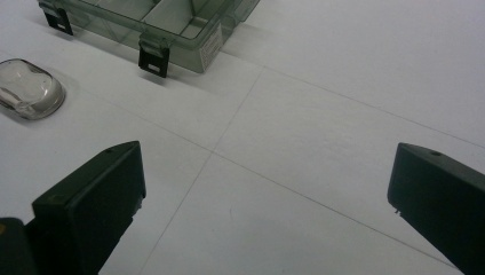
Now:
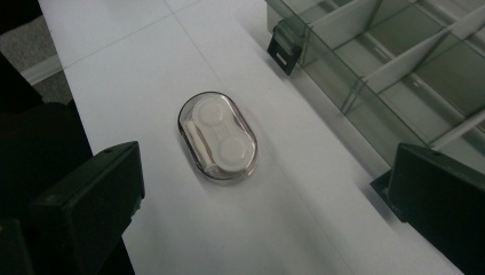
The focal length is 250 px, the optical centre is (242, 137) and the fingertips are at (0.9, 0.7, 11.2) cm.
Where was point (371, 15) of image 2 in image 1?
out of view
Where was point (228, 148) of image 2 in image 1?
[30, 88]
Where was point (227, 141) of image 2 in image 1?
[28, 84]
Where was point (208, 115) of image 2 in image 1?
[9, 76]
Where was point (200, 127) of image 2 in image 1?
[5, 86]
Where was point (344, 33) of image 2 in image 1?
out of view
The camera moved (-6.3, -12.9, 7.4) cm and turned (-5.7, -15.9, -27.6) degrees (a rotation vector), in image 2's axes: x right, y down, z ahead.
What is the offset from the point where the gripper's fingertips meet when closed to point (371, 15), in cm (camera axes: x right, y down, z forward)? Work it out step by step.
In image 1: out of view, so can't triangulate
Estimated depth: about 18.0 cm
Right of the camera: about 9.4 cm
Down from the camera: about -8.9 cm
Offset = (right, down, depth) - fingertips = (9.4, -8.9, 18.0) - (0.9, 0.7, 11.2) = (8.5, -9.6, 6.8) cm
Between the fingers? no
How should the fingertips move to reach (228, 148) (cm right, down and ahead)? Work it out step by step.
In image 1: (30, 88)
Lens distortion: small
Corrected for the turn = (30, 88) rotated by (5.7, 15.9, 27.6) degrees = (165, 4)
Disparity in y = 4 - 148 = -144 px
Pixels from centre = 4 - 137 = -133 px
Depth = (focal length * move down - pixels from centre * move ahead) / disparity = (250 * (-12.9) - (-133) * 7.4) / (-144) = (-3225 - (-984.2)) / (-144) = -2240.8 / (-144) = 15.6 cm
Right of the camera = (x - centre x) * depth / focal length = (228 - 242) * 15.6 / 250 = -0.9 cm
Down from the camera = (y - centre y) * depth / focal length = (148 - 137) * 15.6 / 250 = 0.7 cm
Offset = (right, down, depth) - fingertips = (-0.9, 0.7, 15.6) - (0.9, 0.7, 11.2) = (-1.8, 0.0, 4.4) cm
Between the fingers? no
